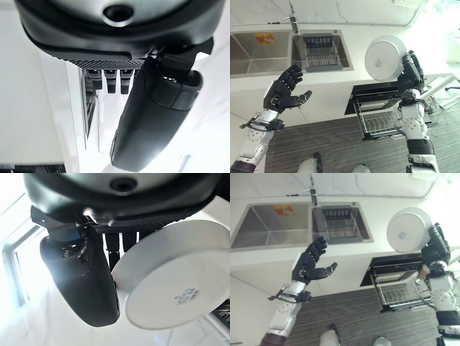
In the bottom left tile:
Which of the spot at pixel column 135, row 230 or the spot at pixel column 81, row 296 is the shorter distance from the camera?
spot at pixel column 81, row 296

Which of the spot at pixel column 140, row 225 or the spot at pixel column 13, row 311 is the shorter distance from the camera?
spot at pixel column 140, row 225

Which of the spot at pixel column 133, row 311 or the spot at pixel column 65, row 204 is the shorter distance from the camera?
spot at pixel column 65, row 204

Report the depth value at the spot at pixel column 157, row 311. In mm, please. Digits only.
128

